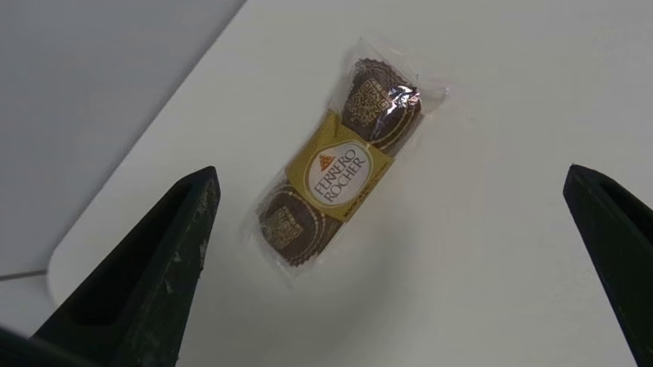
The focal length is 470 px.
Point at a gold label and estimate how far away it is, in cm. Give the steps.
Pixel: (338, 166)
Opposite edges: (310, 202), (360, 137)
Apparent size = √((360 − 310)² + (202 − 137)²) = 82 px
True size ≈ 4.1 cm
Depth = focal length × true size / apparent size = 470 × 4.1 / 82 = 23.5 cm
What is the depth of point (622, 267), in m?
0.094
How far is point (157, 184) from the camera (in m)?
0.313
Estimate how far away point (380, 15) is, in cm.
26.7
